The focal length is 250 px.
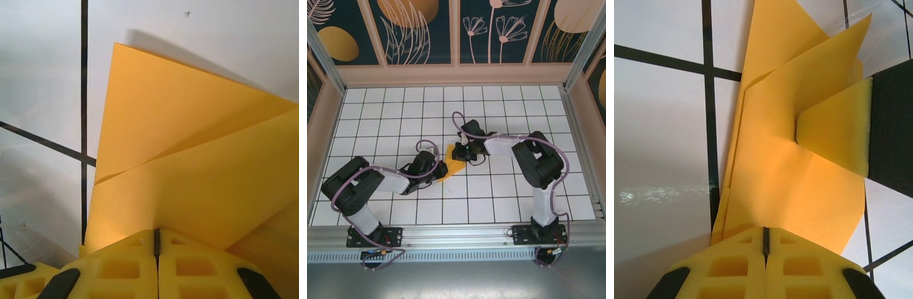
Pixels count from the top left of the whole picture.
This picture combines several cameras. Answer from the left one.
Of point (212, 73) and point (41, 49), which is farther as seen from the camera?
point (41, 49)

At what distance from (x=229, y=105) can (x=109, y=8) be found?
0.182 ft

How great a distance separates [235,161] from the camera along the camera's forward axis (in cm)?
7.0

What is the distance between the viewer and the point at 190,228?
0.273 feet

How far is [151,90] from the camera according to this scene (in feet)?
0.267

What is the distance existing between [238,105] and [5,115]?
139 millimetres

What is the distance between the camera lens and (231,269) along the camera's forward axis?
0.199 ft

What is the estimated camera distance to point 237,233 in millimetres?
74

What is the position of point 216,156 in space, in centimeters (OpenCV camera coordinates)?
(2.0, 0.2, 7.3)

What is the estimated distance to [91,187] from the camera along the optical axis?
0.114m

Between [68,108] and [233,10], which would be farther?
[68,108]

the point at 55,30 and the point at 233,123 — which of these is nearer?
the point at 233,123

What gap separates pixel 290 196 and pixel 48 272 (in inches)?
4.84

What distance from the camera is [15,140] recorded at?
149mm

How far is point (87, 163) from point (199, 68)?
2.60 inches

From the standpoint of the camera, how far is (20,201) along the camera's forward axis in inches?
6.41

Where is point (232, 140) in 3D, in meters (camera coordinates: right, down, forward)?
(0.023, -0.003, 0.069)

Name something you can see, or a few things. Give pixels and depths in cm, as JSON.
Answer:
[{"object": "paper", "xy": [202, 162], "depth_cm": 7.6}]
